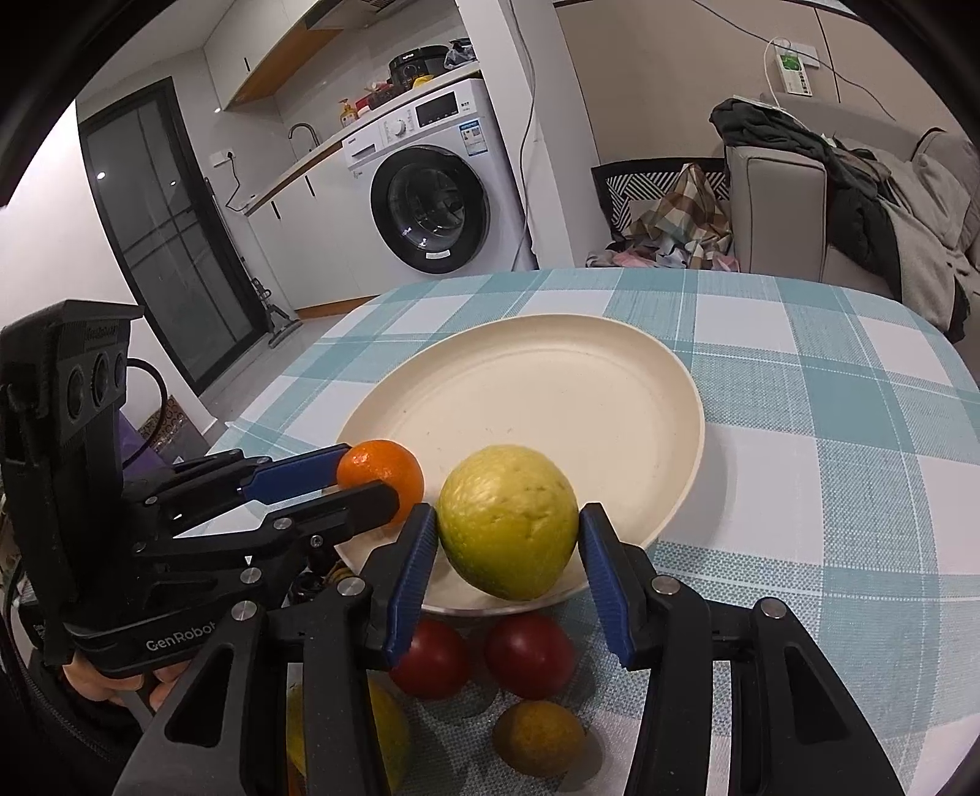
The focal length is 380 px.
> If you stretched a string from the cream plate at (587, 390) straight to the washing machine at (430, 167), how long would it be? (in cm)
They're about 121.0 centimeters apart.
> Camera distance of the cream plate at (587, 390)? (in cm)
I'd say 22.8 centimeters.
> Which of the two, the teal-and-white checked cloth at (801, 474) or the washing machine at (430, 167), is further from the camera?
My answer is the washing machine.
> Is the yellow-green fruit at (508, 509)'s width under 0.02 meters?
no
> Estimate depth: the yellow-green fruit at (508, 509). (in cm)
It's roughly 10.1 centimeters from the lens.
